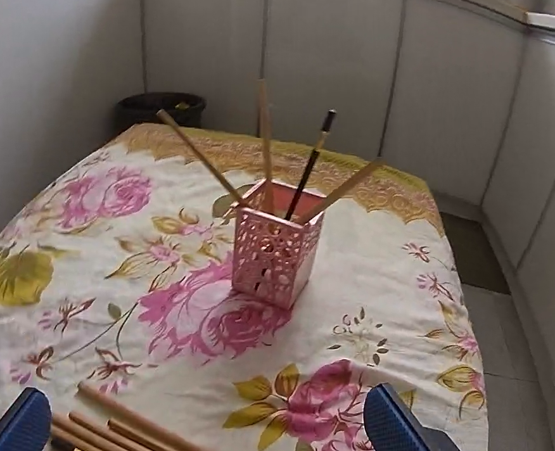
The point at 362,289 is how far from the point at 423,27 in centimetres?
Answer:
~93.8 cm.
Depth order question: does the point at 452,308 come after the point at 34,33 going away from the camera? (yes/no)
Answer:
No.
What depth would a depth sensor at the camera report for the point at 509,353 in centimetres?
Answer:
~79.6 cm.
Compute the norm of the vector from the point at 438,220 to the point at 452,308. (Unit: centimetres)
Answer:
~20.6 cm.
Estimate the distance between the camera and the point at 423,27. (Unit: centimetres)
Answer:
~99.7 cm.
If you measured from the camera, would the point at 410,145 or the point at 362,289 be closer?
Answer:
The point at 362,289.
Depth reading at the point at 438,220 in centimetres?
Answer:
~59.7 cm.
